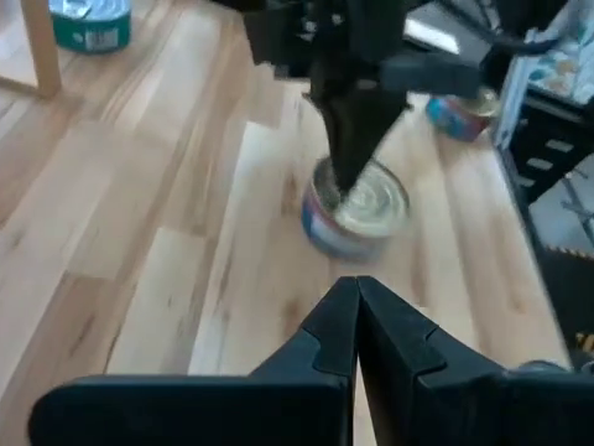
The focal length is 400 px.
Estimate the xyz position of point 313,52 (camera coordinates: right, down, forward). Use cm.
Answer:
(1.1, -11.1, 26.0)

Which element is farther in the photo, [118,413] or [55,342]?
[55,342]

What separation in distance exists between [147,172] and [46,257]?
97 millimetres

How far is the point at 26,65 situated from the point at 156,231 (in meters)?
0.198

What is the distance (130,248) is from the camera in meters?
0.283

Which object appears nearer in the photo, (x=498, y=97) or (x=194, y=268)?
(x=194, y=268)

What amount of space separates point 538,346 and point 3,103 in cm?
48.7

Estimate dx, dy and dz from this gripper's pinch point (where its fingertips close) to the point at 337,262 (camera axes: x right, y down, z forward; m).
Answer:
(0.016, 0.012, 0.219)

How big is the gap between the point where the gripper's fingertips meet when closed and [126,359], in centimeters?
18.6

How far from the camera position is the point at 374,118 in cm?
27.8

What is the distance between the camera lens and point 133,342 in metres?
0.248

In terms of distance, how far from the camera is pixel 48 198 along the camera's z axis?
0.288 meters

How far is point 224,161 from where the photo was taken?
358 millimetres

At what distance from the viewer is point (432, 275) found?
34.9 centimetres

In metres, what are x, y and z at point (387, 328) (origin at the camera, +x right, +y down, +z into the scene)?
(0.017, 0.019, 0.073)

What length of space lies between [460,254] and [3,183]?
0.374 meters

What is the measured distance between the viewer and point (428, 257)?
36.0 cm

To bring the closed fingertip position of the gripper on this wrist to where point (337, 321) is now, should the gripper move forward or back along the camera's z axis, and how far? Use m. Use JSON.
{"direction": "back", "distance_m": 0.033}

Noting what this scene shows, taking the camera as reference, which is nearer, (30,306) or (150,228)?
(30,306)

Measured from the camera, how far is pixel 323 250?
330 mm

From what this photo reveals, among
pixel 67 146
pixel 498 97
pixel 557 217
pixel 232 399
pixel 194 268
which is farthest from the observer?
pixel 557 217

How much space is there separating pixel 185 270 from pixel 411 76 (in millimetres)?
194

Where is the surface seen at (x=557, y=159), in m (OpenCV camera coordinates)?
(0.438, -0.107, 0.643)

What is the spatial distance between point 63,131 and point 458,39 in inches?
24.62

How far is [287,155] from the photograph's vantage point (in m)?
0.386

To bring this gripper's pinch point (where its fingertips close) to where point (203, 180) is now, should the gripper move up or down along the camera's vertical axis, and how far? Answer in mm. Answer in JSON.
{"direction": "up", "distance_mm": 55}

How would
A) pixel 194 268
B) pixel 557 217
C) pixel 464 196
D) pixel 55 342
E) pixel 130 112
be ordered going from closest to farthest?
pixel 55 342 < pixel 194 268 < pixel 130 112 < pixel 464 196 < pixel 557 217
